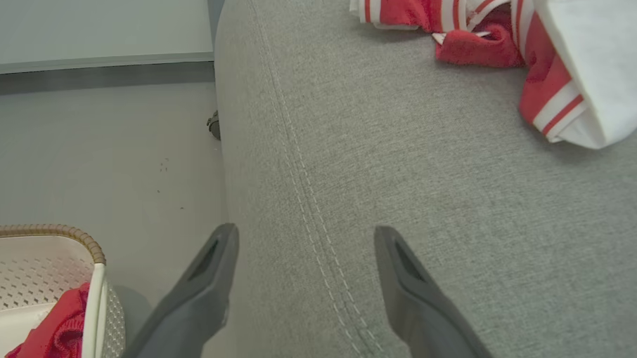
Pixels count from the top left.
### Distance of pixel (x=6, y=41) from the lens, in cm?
60 centimeters

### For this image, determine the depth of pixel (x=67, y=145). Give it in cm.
61 centimeters

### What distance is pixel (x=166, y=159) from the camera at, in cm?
61 centimeters

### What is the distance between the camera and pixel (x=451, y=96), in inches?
8 inches

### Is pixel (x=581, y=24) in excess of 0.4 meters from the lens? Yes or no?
no

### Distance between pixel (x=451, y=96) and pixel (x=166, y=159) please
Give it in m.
0.54 meters

